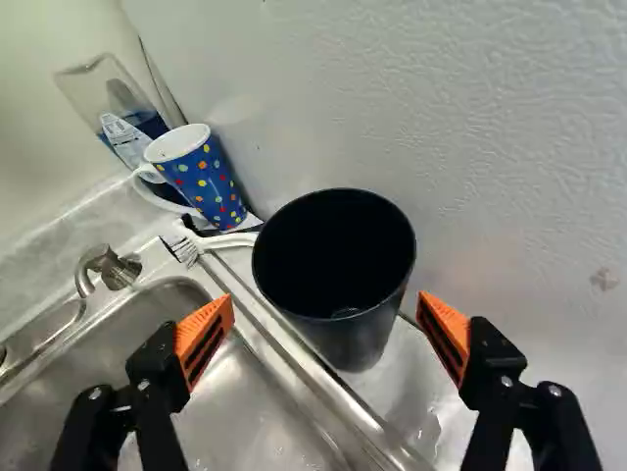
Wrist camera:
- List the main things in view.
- A black cup, a polka-dot mug, a white-handled brush, a metal sink with a faucet, a clear container and the gripper's two fingers are in view.
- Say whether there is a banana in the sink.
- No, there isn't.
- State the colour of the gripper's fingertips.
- The gripper's fingertips are orange.
- What's the depth of the white brush at (227, 242) in this frame in millimeters? No need to be exact.
- 346 millimetres.
- How far into the scene is the surface at (195, 281), counting from the camera in millimeters? No need to be exact.
- 341 millimetres.
- Checking: how far is the surface at (528, 393) from my camera right now in millimeters? No need to be exact.
- 102 millimetres.
